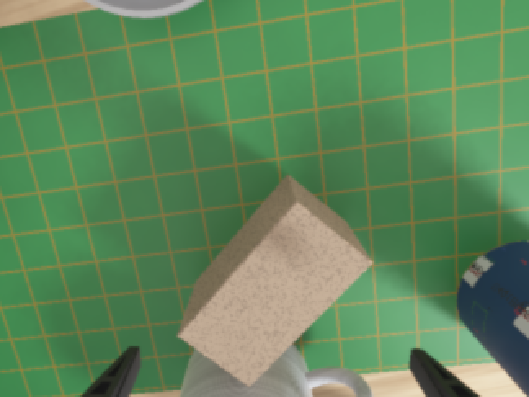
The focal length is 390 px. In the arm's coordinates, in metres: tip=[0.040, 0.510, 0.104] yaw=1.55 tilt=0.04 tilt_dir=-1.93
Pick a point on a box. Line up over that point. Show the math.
Box: pixel (271, 281)
Going straight down, the gripper lands at: (271, 307)
Error right in the picture: about 0.000 m
Error up in the picture: about 0.014 m
Picture right, in the arm's axes = (cos(yaw), sin(yaw)) = (cos(1.55), sin(1.55)) = (0.021, 1.000)
Picture up, in the arm's axes = (-sin(yaw), cos(yaw)) = (-1.000, 0.021)
Move = error right * picture right + error up * picture up = 0.000 * (0.021, 1.000) + 0.014 * (-1.000, 0.021) = (-0.014, 0.000) m
Goal = tip + move = (0.040, 0.510) + (-0.014, 0.000) = (0.026, 0.510) m
Length of the move = sqrt((-0.014)^2 + 0.000^2) = 0.014 m
Lined up to begin with (within 0.02 m)? 0.014 < 0.02, so yes
